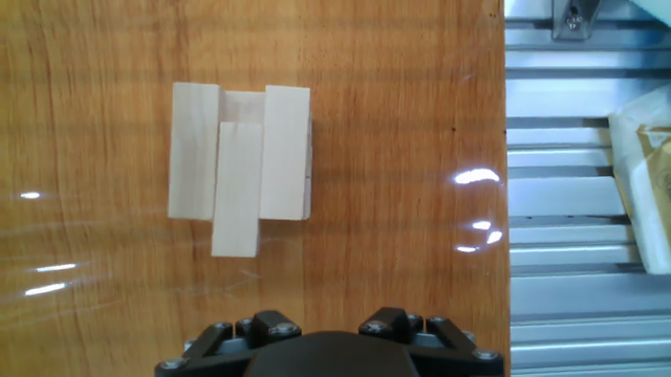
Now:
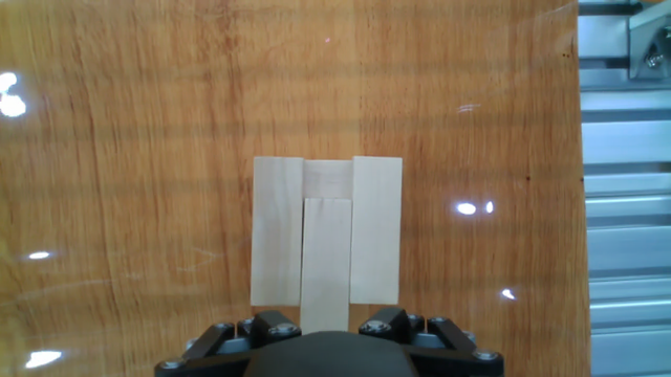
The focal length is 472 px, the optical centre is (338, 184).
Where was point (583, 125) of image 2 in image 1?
[508, 81]
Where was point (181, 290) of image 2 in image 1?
[128, 224]
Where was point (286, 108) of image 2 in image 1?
[229, 57]
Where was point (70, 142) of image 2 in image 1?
[28, 84]
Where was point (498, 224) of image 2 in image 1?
[424, 171]
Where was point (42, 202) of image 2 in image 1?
[1, 139]
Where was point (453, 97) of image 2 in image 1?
[385, 52]
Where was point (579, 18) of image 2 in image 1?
out of view
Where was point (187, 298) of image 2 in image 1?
[132, 232]
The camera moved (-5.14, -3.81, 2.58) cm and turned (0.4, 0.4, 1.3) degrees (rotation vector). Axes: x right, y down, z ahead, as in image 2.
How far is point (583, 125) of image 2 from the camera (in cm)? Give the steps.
Match in image 1: (508, 81)
Lens distortion: small
Without the rotation = (508, 81) rotated by (-0.4, -0.4, -1.3) degrees = (502, 81)
Disparity in x = 502 - 583 = -81 px
Pixels from centre = 502 - 338 = 164 px
Depth = (focal length * move right - pixels from centre * move ahead) / disparity = (472 * (-5.14) - 164 * 2.58) / (-81) = (-2426.08 - 423.12) / (-81) = -2849.2 / (-81) = 35.2 cm
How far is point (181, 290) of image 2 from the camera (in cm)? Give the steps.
Match in image 1: (128, 224)
Lens distortion: small
Without the rotation = (128, 224) rotated by (-0.4, -0.4, -1.3) degrees = (125, 232)
Disparity in y = 232 - 290 = -58 px
Pixels from centre = 232 - 184 = 48 px
Depth = (focal length * move down - pixels from centre * move ahead) / disparity = (472 * (-3.81) - 48 * 2.58) / (-58) = (-1798.32 - 123.84) / (-58) = -1922.16 / (-58) = 33.1 cm
